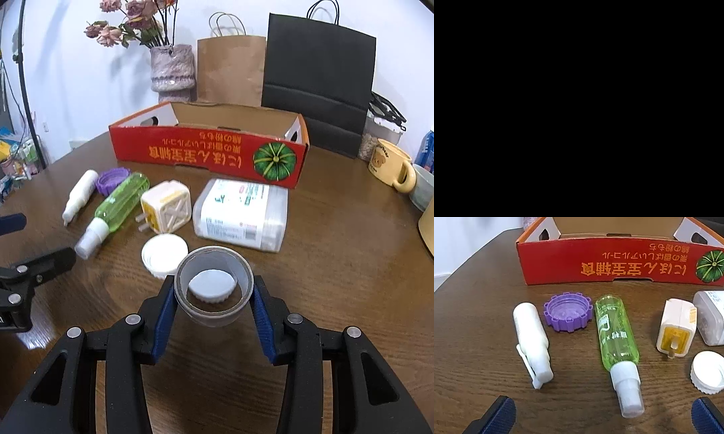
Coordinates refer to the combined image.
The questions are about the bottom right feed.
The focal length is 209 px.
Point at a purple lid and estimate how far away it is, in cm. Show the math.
Location: (567, 311)
Edge pixels: (543, 312), (592, 312)
Apparent size = 592 − 543 = 49 px
Real size ≈ 5.2 cm
Depth = focal length × real size / apparent size = 209 × 5.2 / 49 = 22.2 cm
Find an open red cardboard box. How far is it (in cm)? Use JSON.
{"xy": [625, 264], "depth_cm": 27.5}
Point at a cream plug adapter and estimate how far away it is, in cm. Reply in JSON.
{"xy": [677, 332], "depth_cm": 17.9}
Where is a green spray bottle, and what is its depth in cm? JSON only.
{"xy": [618, 345], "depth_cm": 17.2}
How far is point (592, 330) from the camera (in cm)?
22.7
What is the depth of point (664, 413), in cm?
15.8
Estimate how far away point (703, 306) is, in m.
0.206
